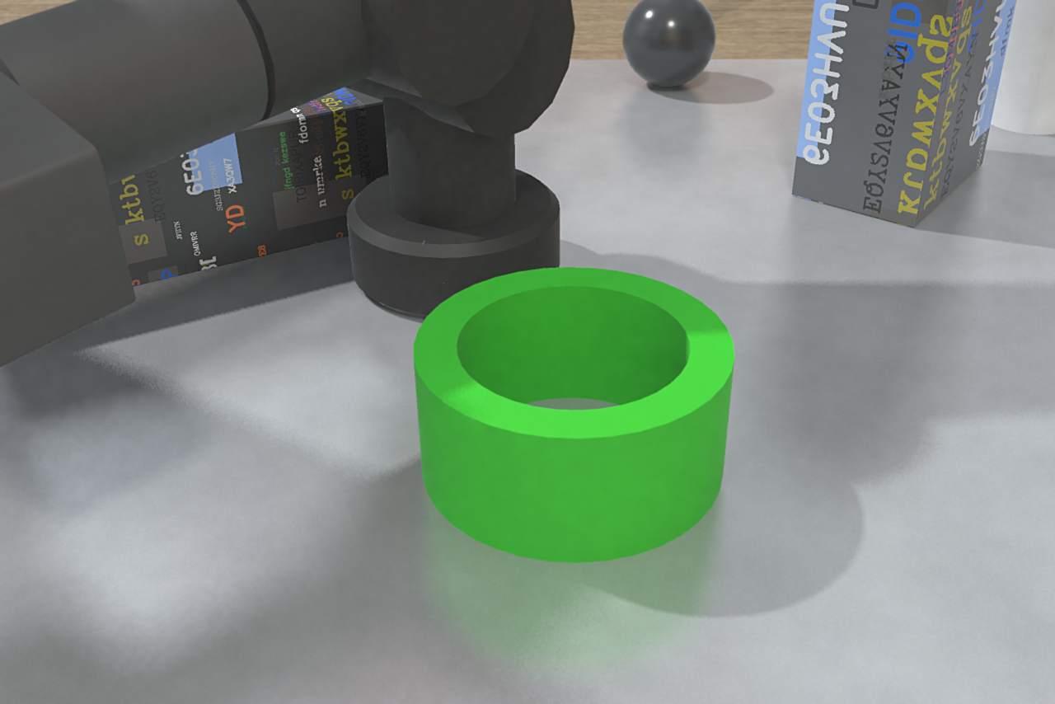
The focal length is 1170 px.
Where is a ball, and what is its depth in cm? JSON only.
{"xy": [668, 40], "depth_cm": 68.5}
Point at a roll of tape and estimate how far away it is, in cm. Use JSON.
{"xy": [571, 456], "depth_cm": 34.0}
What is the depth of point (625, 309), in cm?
41.2
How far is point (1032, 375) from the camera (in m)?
0.448
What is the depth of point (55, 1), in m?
4.105
